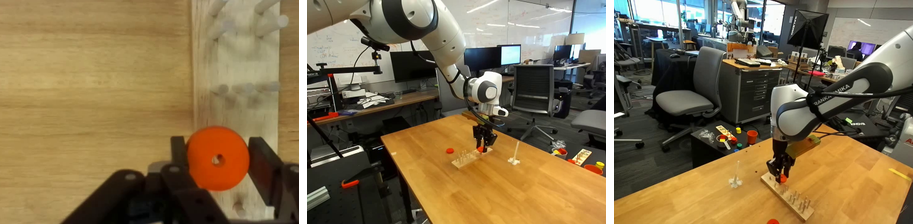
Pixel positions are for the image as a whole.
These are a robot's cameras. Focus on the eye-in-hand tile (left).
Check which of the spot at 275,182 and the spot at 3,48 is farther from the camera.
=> spot at 3,48
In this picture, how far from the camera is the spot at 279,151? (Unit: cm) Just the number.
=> 19.9
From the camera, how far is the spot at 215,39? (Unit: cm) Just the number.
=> 18.9
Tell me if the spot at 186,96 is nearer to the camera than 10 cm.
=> no
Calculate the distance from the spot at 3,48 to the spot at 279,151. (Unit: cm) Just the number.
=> 19.9
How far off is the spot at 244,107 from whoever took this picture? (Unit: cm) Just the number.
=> 19.0
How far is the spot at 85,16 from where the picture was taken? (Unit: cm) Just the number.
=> 19.5
